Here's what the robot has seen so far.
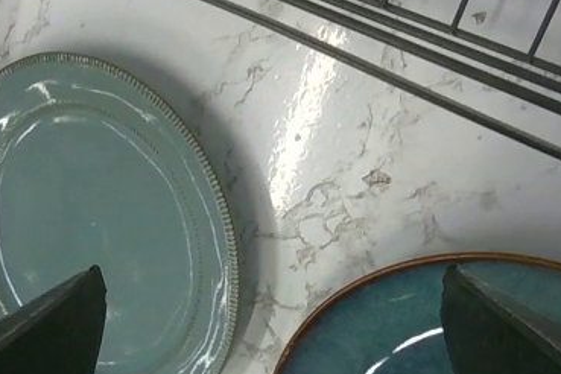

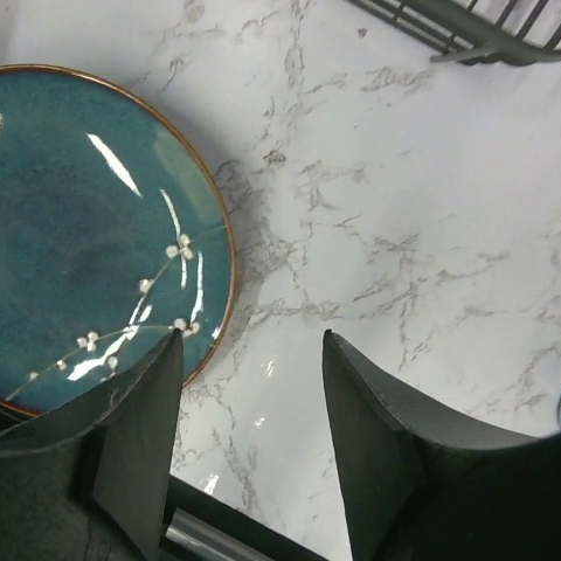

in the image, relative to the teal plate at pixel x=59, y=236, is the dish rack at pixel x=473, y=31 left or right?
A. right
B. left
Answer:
A
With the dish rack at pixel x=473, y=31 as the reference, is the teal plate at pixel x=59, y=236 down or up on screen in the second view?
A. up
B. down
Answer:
B
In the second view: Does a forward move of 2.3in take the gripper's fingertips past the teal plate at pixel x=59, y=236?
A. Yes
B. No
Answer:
B
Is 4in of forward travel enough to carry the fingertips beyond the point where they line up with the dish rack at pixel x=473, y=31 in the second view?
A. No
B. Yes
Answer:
A
